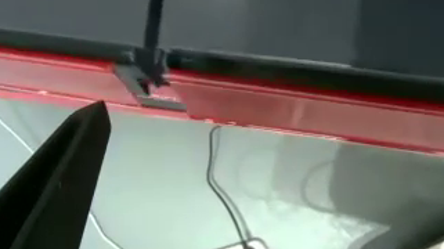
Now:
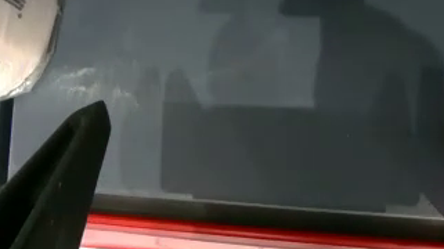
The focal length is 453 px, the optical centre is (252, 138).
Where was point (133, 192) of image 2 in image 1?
[284, 56]
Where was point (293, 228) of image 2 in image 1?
[440, 101]
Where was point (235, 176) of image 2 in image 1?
[390, 44]
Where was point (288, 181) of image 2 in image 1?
[443, 52]
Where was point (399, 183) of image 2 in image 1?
out of view
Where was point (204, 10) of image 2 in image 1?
out of view
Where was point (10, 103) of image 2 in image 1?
out of view
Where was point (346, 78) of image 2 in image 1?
out of view
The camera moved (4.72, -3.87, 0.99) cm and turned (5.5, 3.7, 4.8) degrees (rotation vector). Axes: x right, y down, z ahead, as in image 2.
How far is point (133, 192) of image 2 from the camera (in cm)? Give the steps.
Same point in image 1: (284, 56)
Lens distortion: small
Corrected for the turn = (284, 56) rotated by (-5.5, -3.7, -4.8) degrees = (249, 99)
Disparity in x = 249 - 133 = 116 px
Pixels from centre = 249 - 252 = -3 px
Depth = (focal length × move right - pixels from centre × move ahead) / disparity = (453 × 4.72 - (-3) × 0.99) / 116 = (2138.16 - (-2.97)) / 116 = 2141.13 / 116 = 18.5 cm
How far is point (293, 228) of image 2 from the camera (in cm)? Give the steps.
Same point in image 1: (440, 101)
Lens distortion: small
Corrected for the turn = (440, 101) rotated by (-5.5, -3.7, -4.8) degrees = (404, 131)
Disparity in x = 404 - 293 = 111 px
Pixels from centre = 404 - 252 = 152 px
Depth = (focal length × move right - pixels from centre × move ahead) / disparity = (453 × 4.72 - 152 × 0.99) / 111 = (2138.16 - 150.48) / 111 = 1987.68 / 111 = 17.9 cm
